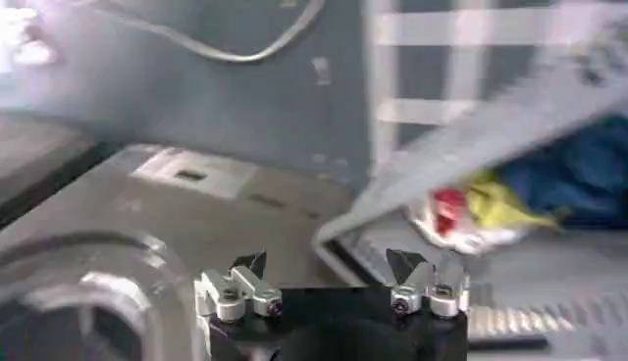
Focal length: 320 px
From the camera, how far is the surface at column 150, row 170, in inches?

~29.5 in

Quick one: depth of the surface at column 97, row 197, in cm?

~71.5 cm

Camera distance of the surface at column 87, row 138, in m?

~0.830 m

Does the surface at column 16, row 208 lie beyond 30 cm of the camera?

yes

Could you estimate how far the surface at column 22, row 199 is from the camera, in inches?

~27.8 in

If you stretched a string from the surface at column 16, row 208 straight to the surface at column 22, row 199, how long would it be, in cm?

~2.1 cm

